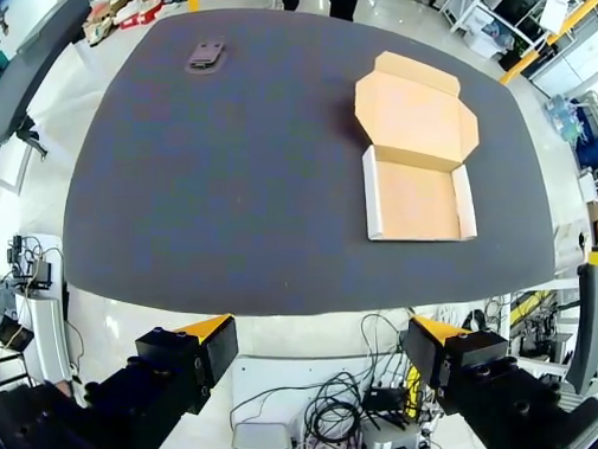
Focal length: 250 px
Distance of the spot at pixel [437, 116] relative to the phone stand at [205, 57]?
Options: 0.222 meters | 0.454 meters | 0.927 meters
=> 0.454 meters
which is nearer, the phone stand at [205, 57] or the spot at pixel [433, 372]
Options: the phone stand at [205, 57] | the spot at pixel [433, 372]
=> the spot at pixel [433, 372]
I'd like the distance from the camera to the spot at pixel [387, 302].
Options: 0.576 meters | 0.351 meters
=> 0.351 meters
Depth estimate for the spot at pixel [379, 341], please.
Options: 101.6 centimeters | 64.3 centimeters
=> 101.6 centimeters
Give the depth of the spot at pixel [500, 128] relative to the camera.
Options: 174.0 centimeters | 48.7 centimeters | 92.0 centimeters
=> 48.7 centimeters
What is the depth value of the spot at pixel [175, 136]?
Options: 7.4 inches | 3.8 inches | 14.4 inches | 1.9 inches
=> 14.4 inches
